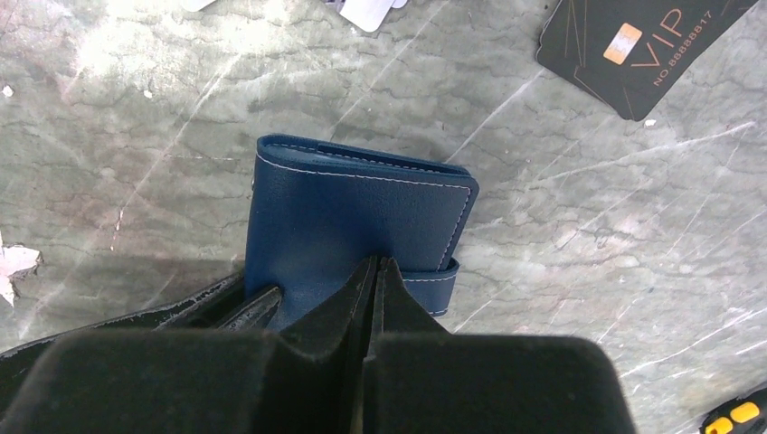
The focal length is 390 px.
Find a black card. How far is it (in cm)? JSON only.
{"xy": [621, 47], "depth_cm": 12.7}
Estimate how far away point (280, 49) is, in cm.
11.3
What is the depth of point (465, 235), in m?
0.167
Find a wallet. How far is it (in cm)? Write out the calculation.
Pixel: (350, 203)
Edge pixels: (249, 227), (453, 258)
Span in the image = √((453 - 249)² + (258 - 227)²) = 206 px
Actual span ≈ 7.8 cm
Distance = focal length × actual span / span in the image = 390 × 7.8 / 206 = 14.8 cm
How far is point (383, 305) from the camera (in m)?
0.095
